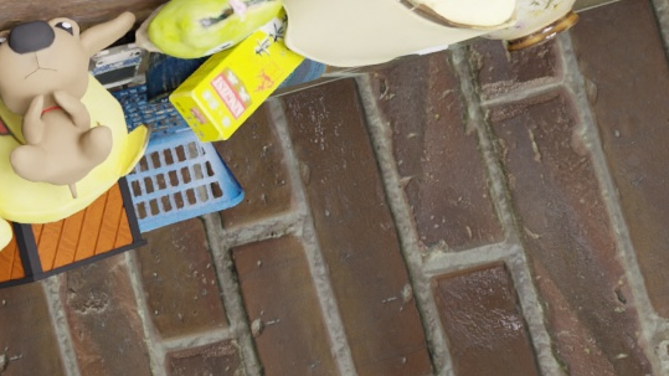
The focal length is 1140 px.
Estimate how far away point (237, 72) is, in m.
0.755
